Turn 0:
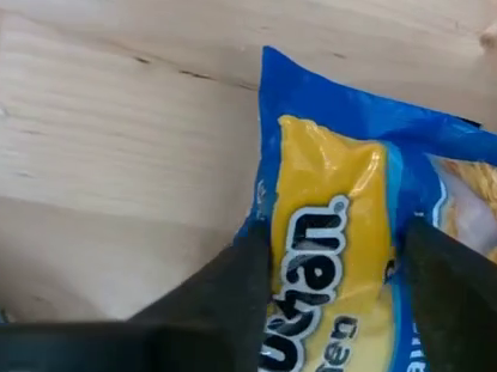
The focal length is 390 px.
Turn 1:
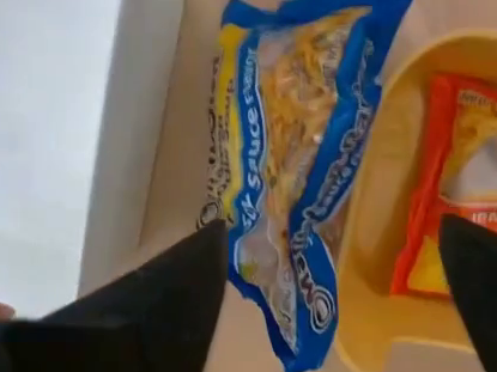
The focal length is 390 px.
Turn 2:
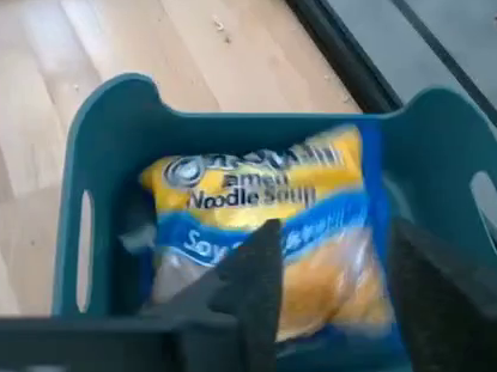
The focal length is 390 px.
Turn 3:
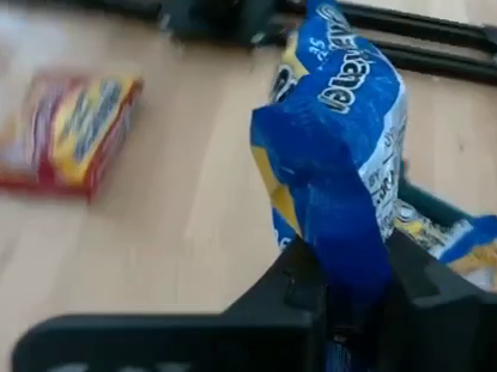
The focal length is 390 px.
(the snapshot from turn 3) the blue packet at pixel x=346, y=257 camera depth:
7.5 cm
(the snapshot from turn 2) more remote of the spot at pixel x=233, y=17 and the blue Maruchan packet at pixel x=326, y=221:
the spot at pixel x=233, y=17
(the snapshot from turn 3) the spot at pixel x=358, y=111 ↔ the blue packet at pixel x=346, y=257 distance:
3.3 cm
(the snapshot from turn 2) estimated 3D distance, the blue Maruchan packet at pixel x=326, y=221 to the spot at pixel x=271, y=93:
12.2 cm
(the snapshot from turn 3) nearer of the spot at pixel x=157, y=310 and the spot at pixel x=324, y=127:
the spot at pixel x=324, y=127
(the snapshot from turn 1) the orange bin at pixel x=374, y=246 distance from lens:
22.4 cm
